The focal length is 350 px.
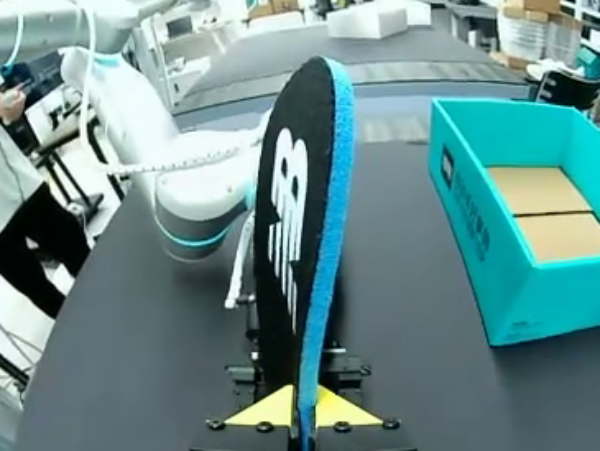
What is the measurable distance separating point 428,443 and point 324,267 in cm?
29.5

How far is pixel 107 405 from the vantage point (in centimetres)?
35.1

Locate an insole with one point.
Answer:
[300, 218]

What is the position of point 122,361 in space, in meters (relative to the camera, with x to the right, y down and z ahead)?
(-0.246, 0.180, 0.403)

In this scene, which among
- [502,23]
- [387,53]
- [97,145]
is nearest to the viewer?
[387,53]

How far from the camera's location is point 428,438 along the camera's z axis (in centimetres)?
27.5

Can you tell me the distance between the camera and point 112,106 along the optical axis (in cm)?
42.8

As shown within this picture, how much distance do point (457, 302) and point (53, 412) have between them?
578mm

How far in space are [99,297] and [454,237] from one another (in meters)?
0.575

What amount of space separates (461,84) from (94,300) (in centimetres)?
117.9

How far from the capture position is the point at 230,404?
34.0 cm

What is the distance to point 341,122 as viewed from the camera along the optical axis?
0.083 m

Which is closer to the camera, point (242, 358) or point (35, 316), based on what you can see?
point (242, 358)

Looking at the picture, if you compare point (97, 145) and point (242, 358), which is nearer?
point (242, 358)

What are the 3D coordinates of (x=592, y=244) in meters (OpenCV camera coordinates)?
(0.459, 0.015, 0.399)

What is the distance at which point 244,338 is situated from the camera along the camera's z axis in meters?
0.405

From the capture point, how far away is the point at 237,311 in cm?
43.8

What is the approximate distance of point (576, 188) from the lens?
0.496 meters
